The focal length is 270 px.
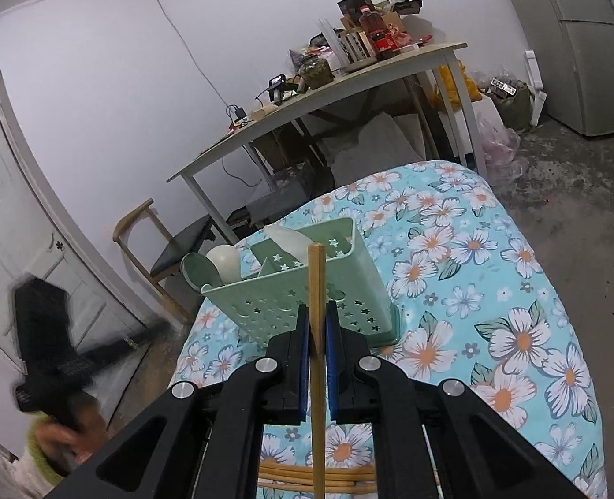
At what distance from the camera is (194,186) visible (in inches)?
44.02

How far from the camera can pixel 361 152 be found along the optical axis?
4.005 feet

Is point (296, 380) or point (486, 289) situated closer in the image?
point (296, 380)

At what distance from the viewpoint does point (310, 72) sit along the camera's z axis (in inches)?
36.99

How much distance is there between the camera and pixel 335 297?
0.252 metres

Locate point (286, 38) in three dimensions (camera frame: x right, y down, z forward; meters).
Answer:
(-0.168, -1.608, 1.606)

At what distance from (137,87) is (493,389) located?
2.222 meters

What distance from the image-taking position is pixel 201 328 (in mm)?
474

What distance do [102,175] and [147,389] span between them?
1.234 meters

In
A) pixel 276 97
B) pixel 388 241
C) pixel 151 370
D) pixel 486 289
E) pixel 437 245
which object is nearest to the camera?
pixel 486 289

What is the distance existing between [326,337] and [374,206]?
43.4cm

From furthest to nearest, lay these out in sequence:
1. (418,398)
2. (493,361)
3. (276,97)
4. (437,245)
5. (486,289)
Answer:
1. (276,97)
2. (437,245)
3. (486,289)
4. (493,361)
5. (418,398)

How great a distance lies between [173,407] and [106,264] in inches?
60.63

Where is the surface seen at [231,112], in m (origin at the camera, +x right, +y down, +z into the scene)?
(-0.448, -0.799, 1.400)

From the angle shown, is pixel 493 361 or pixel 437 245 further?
pixel 437 245

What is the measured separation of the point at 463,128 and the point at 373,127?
20.96 inches

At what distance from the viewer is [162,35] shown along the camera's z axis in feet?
5.054

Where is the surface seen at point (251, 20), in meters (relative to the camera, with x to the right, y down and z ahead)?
(-0.456, -1.804, 1.537)

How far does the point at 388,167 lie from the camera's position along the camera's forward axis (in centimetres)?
127.6

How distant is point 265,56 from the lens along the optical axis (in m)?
1.751

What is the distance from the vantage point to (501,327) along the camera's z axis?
0.215m

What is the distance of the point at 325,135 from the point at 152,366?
186.9 cm

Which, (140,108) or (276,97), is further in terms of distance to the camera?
(140,108)
